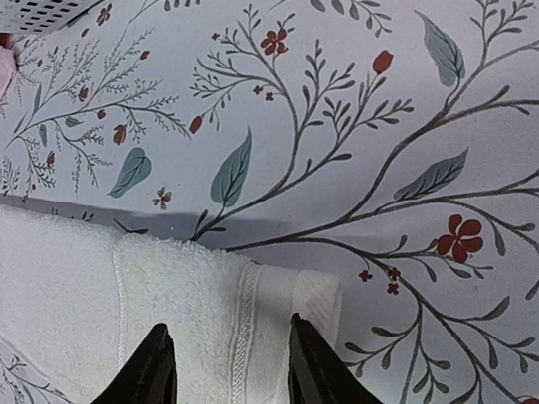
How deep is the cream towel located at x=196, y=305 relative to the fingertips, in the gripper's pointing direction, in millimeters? 24 mm
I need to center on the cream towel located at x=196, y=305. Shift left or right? Left
